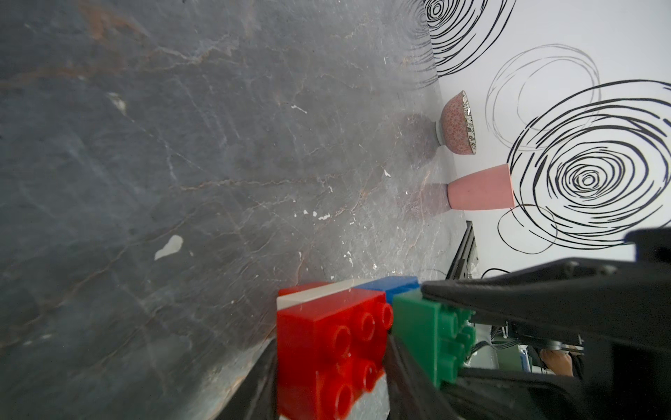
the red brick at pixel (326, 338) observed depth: 7.2 centimetres.
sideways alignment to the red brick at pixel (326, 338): Left by 0.2 centimetres.
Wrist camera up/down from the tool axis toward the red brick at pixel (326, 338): Up.
